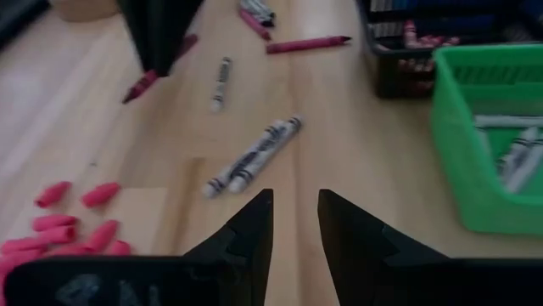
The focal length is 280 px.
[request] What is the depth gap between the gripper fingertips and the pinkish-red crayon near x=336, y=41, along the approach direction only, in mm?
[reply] 214
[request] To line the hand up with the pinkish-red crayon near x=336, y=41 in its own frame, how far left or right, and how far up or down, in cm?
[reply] 5.5 right / 7.0 up
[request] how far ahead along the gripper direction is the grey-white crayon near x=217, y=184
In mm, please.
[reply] 77
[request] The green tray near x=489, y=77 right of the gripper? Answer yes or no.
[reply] yes
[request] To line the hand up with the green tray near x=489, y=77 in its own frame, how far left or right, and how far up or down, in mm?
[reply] 134 right / 42 up
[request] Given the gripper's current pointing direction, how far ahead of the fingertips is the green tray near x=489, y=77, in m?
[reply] 0.092
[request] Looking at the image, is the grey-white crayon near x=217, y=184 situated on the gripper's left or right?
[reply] left
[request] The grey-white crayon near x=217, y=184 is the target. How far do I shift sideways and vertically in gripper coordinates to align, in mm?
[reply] 49 left / 29 down
